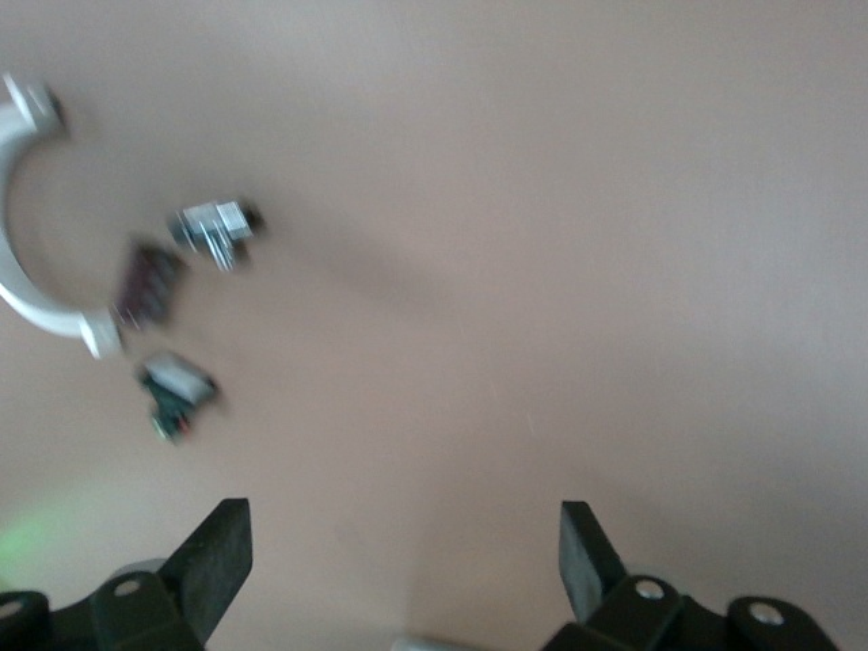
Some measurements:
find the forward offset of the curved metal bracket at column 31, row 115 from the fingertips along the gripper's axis 22.5 cm
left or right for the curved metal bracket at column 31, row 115 Left
